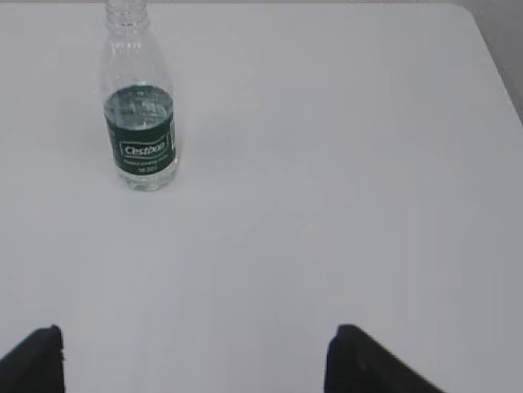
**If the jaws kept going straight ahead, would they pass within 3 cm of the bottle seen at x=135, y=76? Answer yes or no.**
no

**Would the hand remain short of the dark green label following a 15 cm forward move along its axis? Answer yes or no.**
yes

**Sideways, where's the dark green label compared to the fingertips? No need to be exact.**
left by 3 cm

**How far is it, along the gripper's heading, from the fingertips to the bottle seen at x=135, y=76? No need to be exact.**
31 cm

